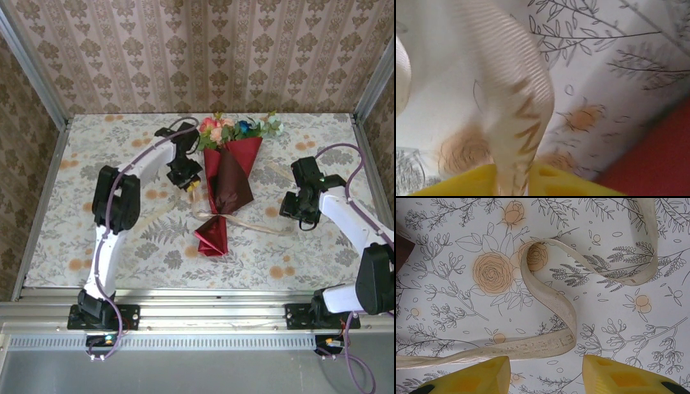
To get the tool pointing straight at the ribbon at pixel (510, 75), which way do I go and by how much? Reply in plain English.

To aim the arm at the ribbon at pixel (510, 75), jog it 0.0 centimetres left and 3.0 centimetres up.

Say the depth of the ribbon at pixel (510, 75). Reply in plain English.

In camera coordinates, the ribbon at pixel (510, 75) has a depth of 10.1 centimetres.

